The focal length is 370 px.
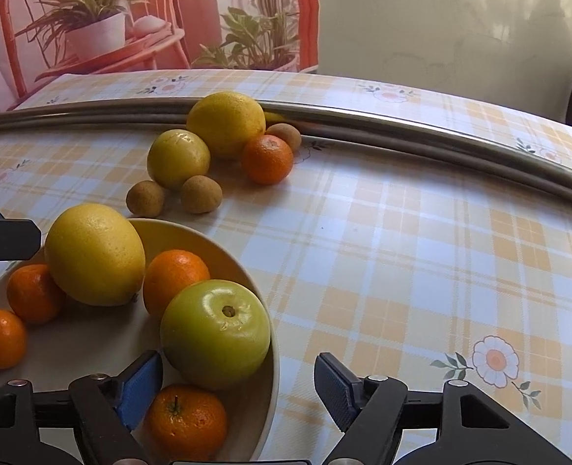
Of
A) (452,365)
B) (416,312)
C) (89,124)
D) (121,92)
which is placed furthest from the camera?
(121,92)

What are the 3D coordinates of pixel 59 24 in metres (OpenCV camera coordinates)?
(-0.447, -0.457, 0.568)

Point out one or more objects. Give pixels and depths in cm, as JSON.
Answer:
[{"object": "large yellow citrus", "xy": [226, 124], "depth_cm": 26.3}, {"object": "mandarin", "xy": [267, 159], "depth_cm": 25.5}, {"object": "yellow-green fruit", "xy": [178, 158], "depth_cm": 24.4}, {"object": "big yellow citrus", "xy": [95, 255], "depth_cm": 16.9}, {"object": "green apple", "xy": [215, 327], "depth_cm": 13.9}, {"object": "long steel pole", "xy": [428, 140], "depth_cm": 27.5}]

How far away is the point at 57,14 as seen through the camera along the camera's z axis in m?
0.552

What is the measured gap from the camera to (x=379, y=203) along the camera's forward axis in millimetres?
254

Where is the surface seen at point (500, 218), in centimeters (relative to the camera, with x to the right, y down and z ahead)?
(16.1, -1.5, 24.1)

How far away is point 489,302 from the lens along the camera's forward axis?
0.634 ft

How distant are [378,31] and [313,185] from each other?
1167mm

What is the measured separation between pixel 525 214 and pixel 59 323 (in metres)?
0.339

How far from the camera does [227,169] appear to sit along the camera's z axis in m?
0.287

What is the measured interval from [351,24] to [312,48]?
0.667ft

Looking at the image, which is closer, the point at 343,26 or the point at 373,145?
the point at 373,145

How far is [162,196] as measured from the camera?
245mm

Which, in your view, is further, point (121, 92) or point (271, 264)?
point (121, 92)

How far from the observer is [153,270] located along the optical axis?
0.578ft

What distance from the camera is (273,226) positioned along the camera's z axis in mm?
242

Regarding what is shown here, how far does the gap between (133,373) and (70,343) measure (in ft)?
0.366

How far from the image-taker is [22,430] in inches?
2.03
